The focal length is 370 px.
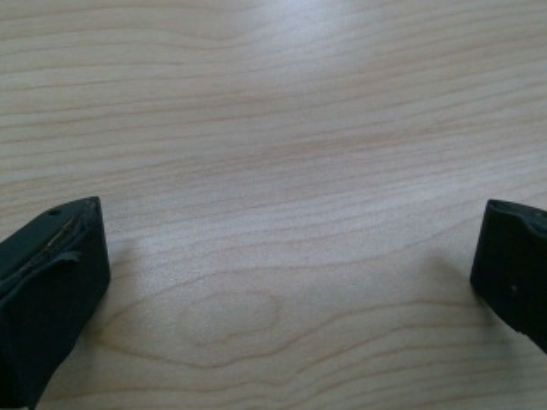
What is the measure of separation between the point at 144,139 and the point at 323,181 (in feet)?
0.185

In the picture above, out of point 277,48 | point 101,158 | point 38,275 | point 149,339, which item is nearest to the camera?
point 38,275

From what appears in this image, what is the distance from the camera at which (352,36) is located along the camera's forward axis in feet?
0.440

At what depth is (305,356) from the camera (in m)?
0.090

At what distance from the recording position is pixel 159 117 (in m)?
0.116

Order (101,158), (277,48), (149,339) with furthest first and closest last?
(277,48)
(101,158)
(149,339)

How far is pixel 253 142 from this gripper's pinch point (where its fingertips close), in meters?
0.023

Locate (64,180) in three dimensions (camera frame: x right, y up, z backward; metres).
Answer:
(-0.062, 0.007, -0.106)

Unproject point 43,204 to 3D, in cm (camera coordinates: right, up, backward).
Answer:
(-6.6, 0.0, -10.2)

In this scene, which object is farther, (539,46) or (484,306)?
(539,46)

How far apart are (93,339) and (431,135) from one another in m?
0.112

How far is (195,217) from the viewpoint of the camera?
0.338 ft

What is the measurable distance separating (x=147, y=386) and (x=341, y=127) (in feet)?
0.296

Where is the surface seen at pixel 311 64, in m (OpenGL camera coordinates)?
(0.013, 0.048, -0.128)

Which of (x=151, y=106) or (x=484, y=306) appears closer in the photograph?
(x=484, y=306)

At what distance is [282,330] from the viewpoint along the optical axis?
9.2 cm

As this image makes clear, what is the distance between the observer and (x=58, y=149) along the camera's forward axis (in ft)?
0.360

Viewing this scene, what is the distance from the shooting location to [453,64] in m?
0.131

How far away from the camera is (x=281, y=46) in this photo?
13.1 cm

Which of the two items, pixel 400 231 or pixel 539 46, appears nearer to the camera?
pixel 400 231

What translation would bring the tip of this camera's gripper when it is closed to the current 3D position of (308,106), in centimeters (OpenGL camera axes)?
(0.8, 3.4, -0.8)

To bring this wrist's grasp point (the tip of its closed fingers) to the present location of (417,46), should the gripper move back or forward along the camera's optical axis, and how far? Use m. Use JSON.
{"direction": "forward", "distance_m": 0.021}

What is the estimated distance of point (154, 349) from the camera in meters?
0.088

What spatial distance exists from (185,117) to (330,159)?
0.156 feet

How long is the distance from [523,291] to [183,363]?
0.074 m

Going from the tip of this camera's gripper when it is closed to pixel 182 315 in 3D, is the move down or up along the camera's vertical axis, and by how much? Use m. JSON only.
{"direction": "down", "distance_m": 0.026}
